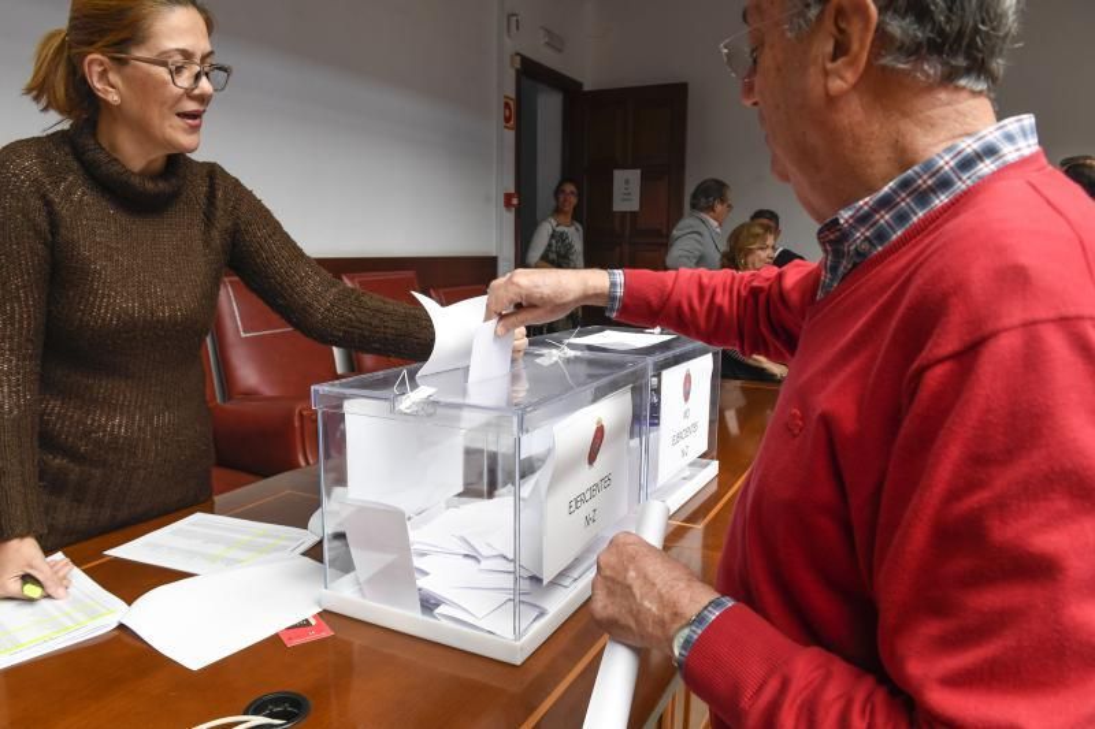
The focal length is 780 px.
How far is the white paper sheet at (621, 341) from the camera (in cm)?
140.6
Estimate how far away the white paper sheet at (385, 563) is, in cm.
86.5
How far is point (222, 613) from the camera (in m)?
0.911
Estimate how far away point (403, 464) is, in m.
0.901
